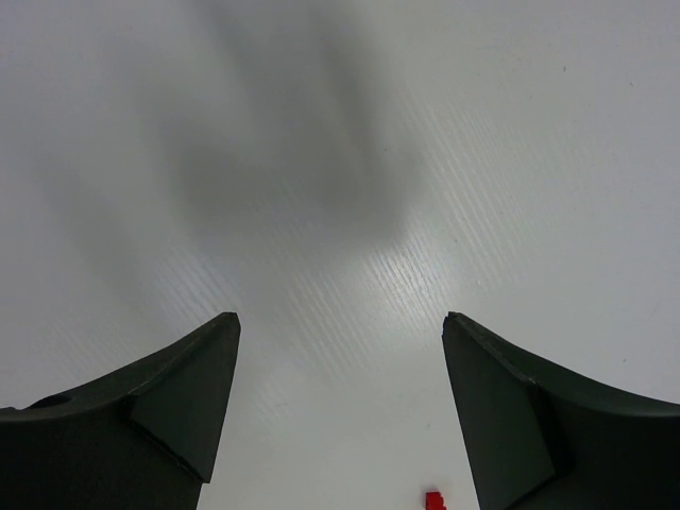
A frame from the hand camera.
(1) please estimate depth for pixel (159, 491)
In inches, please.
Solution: around 3.4 inches
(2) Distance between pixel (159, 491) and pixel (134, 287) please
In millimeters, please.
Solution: around 173 millimeters
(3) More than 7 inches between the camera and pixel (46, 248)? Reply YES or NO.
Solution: YES
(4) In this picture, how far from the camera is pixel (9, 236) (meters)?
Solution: around 0.223 meters
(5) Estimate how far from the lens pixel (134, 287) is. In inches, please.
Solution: around 9.2 inches
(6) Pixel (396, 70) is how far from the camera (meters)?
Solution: around 0.208 meters
